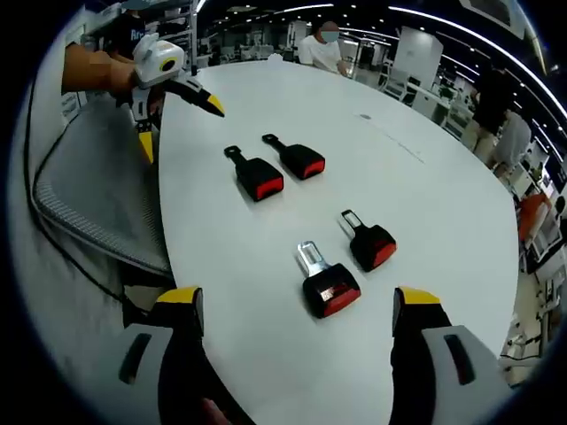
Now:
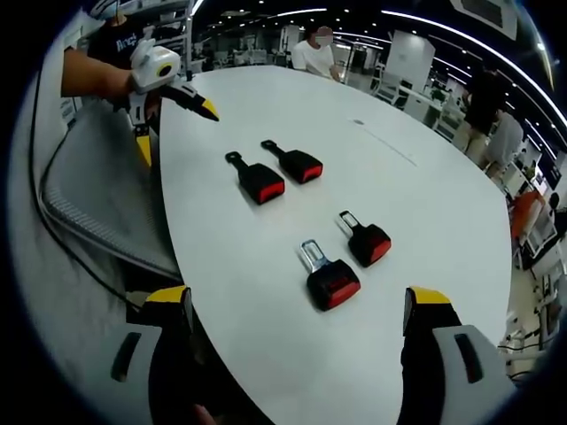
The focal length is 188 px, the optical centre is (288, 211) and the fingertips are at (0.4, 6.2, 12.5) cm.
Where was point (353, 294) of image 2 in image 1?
[353, 301]
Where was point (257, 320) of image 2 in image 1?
[250, 326]
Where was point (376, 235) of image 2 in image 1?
[380, 236]
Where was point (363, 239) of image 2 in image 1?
[366, 241]
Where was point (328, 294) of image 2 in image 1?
[325, 300]
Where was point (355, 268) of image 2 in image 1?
[356, 273]
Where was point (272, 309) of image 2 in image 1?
[266, 314]
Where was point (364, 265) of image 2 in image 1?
[366, 269]
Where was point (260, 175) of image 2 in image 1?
[258, 170]
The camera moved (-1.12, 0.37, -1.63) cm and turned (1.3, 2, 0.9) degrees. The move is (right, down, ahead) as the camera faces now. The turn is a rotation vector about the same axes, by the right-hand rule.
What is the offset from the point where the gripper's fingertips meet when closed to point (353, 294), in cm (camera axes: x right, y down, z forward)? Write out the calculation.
In image 1: (353, 301)
Lens distortion: too large to triangulate
Depth by eye ≈ 20.2 cm
Right of the camera ≈ 7.9 cm
Down from the camera ≈ 10.0 cm
From the fingertips = (right, down, depth) − fingertips = (7.9, 10.0, 20.2) − (0.4, 6.2, 12.5) = (7.5, 3.8, 7.7) cm
Between the fingers? no
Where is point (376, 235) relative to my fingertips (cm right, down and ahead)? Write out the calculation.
In image 1: (380, 236)
Lens distortion: small
Corrected for the turn = (380, 236) rotated by (-1.3, -2, -0.9) degrees = (373, 239)
Disparity in y = 239 − 235 = 4 px, too small to triangulate
Depth by eye ≈ 24.0 cm
Right of the camera ≈ 12.2 cm
Down from the camera ≈ 3.2 cm
From the fingertips = (right, down, depth) − fingertips = (12.2, 3.2, 24.0) − (0.4, 6.2, 12.5) = (11.8, -3.0, 11.5) cm
Between the fingers? no
